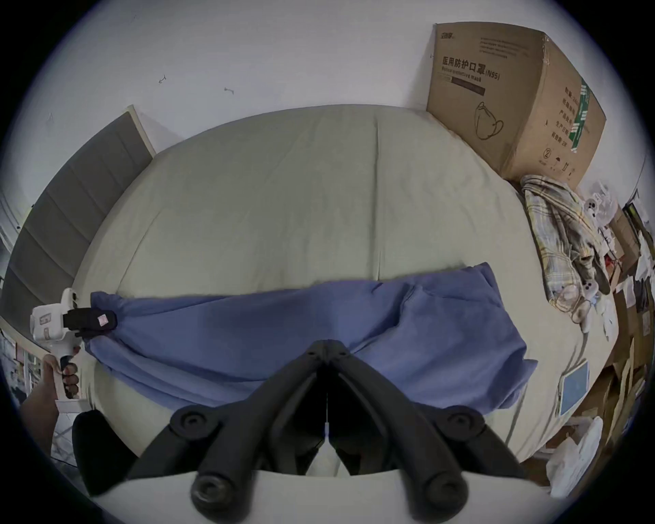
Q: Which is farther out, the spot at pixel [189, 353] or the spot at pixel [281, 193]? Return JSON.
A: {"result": "spot at pixel [281, 193]"}
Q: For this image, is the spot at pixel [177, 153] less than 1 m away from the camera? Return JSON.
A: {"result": true}
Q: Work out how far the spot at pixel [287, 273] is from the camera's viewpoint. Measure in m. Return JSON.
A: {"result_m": 0.237}
